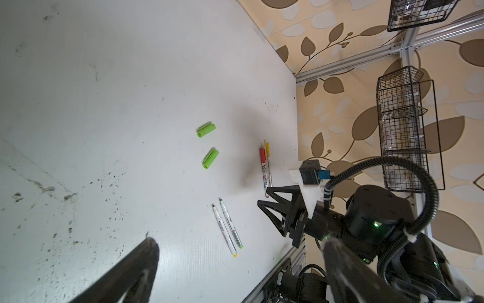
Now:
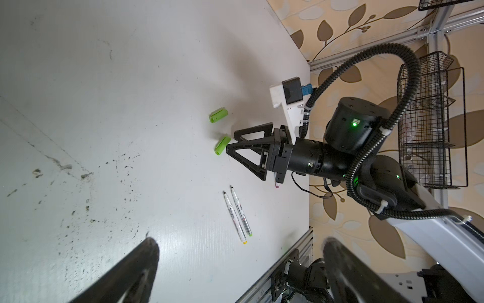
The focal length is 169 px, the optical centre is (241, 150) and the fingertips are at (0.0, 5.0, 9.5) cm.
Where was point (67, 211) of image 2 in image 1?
[48, 234]
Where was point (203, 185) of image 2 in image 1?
[191, 199]
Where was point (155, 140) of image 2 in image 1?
[141, 157]
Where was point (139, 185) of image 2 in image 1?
[125, 203]
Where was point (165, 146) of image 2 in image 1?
[152, 162]
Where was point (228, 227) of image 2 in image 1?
[218, 240]
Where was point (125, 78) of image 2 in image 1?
[111, 99]
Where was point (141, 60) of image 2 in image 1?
[127, 80]
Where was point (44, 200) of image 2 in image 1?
[24, 225]
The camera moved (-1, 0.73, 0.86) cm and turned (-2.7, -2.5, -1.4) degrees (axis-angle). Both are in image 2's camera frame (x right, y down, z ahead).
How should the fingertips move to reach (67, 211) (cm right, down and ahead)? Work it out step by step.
Match in image 1: (48, 234)
Lens distortion: small
Without the rotation = (48, 234) rotated by (2.7, 2.5, 1.4) degrees = (66, 216)
Disparity in y = 216 - 211 = 5 px, too small to triangulate
Estimated depth ≈ 16.0 cm
Right of the camera ≈ -16.6 cm
Down from the camera ≈ 5.4 cm
Offset = (right, down, depth) - fingertips = (-16.6, 5.4, 16.0) - (0.0, 5.0, 9.5) = (-16.6, 0.4, 6.5) cm
Would the fingertips close on that exact spot? no
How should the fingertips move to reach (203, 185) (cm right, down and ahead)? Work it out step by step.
Match in image 1: (191, 199)
Lens distortion: small
Without the rotation = (191, 199) rotated by (2.7, 2.5, 1.4) degrees = (198, 189)
Disparity in x = 198 - 203 = -5 px, too small to triangulate
Estimated depth ≈ 28.5 cm
Right of the camera ≈ -6.5 cm
Down from the camera ≈ 5.4 cm
Offset = (right, down, depth) - fingertips = (-6.5, 5.4, 28.5) - (0.0, 5.0, 9.5) = (-6.5, 0.4, 19.0) cm
Would the fingertips close on that exact spot? no
